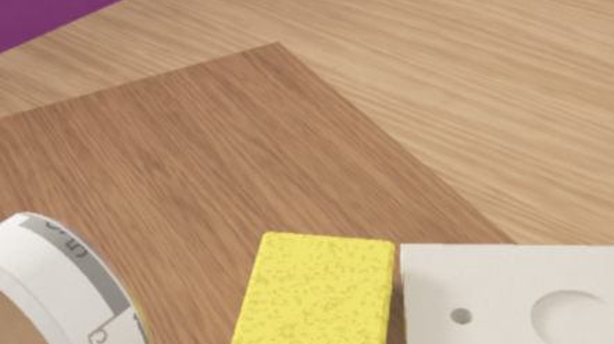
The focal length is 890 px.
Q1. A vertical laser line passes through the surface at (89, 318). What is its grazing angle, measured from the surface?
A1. 40 degrees.

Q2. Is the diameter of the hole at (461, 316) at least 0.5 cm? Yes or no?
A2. Yes.

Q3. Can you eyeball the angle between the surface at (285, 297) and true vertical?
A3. 90 degrees.

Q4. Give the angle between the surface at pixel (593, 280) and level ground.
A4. 0 degrees.

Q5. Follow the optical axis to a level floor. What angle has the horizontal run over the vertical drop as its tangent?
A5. 54 degrees.

